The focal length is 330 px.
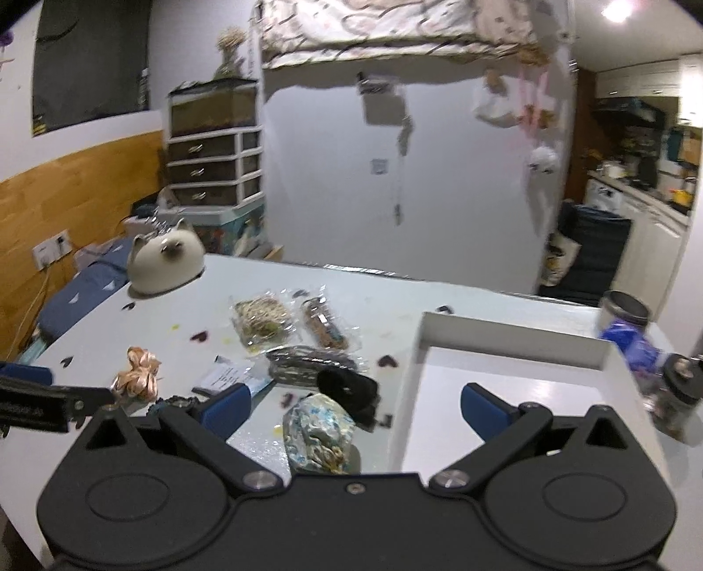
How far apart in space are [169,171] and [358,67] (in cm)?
81.0

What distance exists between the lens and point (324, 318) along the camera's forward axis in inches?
19.64

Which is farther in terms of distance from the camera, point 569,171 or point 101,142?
point 569,171

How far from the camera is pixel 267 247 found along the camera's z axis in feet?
4.423

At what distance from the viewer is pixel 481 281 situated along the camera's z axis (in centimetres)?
124.8

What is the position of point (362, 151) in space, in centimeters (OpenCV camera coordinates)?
(1.5, -56.5, 110.7)

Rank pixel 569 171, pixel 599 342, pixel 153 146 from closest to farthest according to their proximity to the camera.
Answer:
pixel 599 342
pixel 153 146
pixel 569 171

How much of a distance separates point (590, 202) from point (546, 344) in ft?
9.364

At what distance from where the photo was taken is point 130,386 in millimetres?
333

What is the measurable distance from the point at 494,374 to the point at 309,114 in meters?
1.101

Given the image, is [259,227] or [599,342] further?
[259,227]

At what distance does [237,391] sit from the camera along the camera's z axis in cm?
11.5

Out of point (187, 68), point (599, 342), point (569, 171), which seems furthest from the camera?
point (569, 171)

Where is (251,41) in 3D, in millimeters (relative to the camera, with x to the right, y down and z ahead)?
(-418, -1034, 920)

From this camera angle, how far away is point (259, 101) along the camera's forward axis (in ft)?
3.497

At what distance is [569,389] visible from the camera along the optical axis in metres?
0.385

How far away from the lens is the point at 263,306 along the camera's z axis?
0.492 m

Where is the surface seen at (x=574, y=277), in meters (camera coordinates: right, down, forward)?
(0.915, -0.117, 1.170)

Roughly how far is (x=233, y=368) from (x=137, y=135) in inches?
52.52

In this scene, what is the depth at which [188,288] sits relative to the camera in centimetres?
60.3

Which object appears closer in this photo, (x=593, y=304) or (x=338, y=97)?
(x=338, y=97)

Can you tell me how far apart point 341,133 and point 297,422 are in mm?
1081

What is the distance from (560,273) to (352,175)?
0.935 meters
